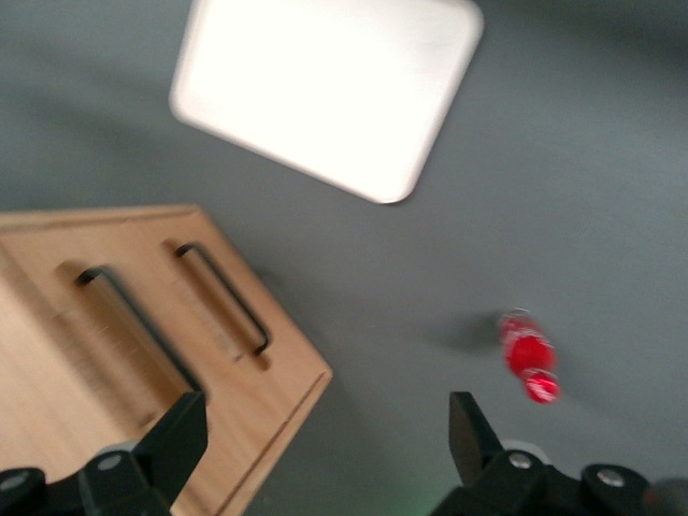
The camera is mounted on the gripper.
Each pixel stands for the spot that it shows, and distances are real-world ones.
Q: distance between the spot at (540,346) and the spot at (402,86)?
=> 36.8 centimeters
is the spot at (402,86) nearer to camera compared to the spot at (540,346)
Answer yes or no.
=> No
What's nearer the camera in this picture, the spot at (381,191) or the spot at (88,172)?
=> The spot at (381,191)
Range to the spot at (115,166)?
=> 66.9 centimeters
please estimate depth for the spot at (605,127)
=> 50.5 centimeters
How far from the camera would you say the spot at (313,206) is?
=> 60.7 centimeters
